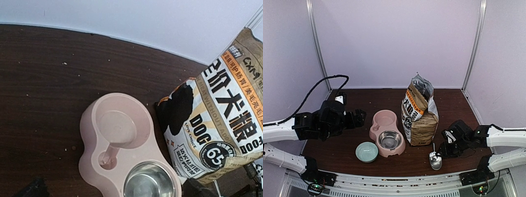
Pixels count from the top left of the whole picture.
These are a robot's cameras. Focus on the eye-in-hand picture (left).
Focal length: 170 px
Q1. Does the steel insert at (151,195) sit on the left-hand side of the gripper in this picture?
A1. no

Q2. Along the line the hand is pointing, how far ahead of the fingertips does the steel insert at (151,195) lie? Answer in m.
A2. 0.133

